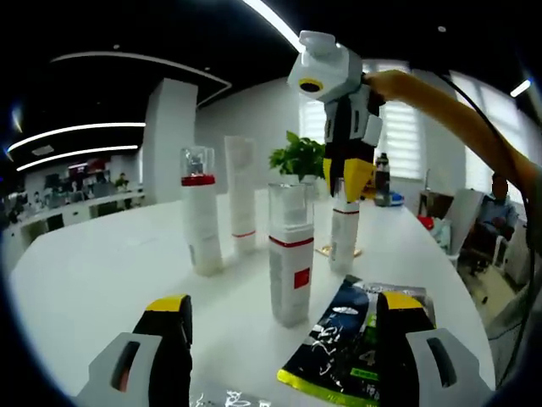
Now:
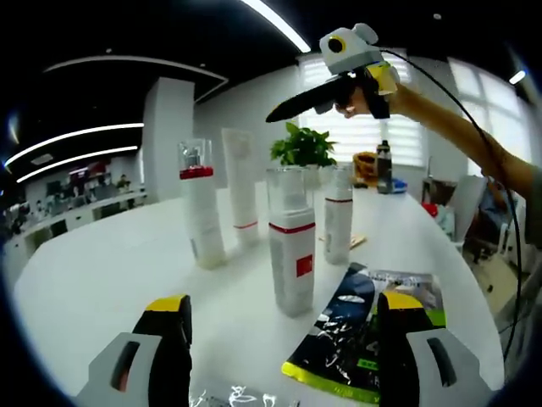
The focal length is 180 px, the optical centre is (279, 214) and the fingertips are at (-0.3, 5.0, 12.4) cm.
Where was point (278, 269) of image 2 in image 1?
[276, 280]
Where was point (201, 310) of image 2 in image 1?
[199, 315]
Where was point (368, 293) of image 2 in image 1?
[363, 305]
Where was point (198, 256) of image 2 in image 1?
[196, 262]
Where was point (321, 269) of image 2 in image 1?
[317, 281]
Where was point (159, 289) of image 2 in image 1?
[155, 293]
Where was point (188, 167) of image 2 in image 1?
[190, 174]
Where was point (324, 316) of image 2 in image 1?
[319, 327]
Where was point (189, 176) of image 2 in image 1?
[191, 184]
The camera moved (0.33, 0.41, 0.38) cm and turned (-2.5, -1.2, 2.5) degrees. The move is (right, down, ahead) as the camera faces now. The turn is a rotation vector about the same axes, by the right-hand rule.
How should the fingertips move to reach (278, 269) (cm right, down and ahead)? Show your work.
Match in image 1: (276, 280)
Lens distortion: small
Without the rotation = (276, 280) rotated by (2.5, 1.2, -2.5) degrees = (282, 271)
Disparity in x = 282 - 278 = 4 px, too small to triangulate
Depth by eye ≈ 13.4 cm
Right of the camera = (x - centre x) × depth / focal length = (278 - 279) × 13.4 / 180 = -0.1 cm
Down from the camera = (y - centre y) × depth / focal length = (269 - 214) × 13.4 / 180 = 4.1 cm
From the fingertips = (right, down, depth) - fingertips = (-0.1, 4.1, 13.4) - (-0.3, 5.0, 12.4) = (0.2, -0.9, 1.0) cm
Would closing now pinch that exact spot? maybe
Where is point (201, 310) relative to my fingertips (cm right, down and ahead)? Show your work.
Match in image 1: (199, 315)
Lens distortion: too large to triangulate
Depth by eye ≈ 14.4 cm
Right of the camera ≈ -7.6 cm
Down from the camera ≈ 9.2 cm
From the fingertips = (right, down, depth) - fingertips = (-7.6, 9.2, 14.4) - (-0.3, 5.0, 12.4) = (-7.3, 4.2, 2.0) cm
Would closing now pinch that exact spot? no
